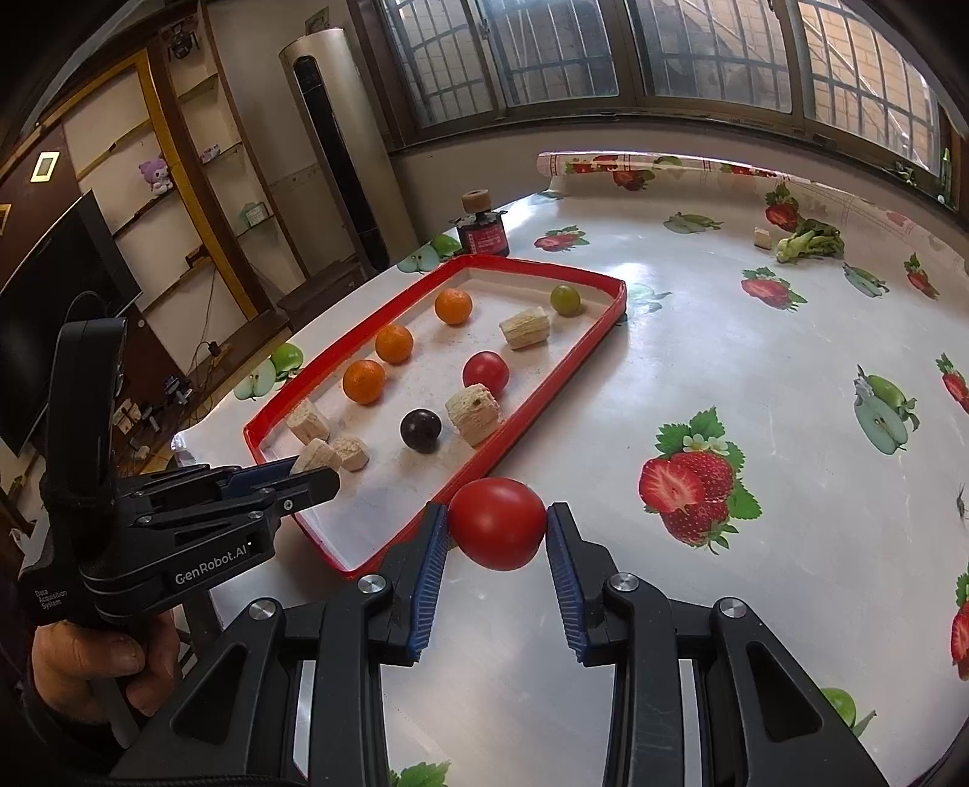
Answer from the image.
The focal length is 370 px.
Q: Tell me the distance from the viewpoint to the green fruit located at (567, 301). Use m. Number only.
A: 0.302
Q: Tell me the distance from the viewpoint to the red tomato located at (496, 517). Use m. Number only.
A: 0.111
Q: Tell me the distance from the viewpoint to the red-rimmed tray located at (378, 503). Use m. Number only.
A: 0.227
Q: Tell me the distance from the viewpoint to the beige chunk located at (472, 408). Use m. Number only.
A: 0.222
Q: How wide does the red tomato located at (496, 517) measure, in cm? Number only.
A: 3.2
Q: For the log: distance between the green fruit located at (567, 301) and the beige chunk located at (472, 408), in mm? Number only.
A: 144
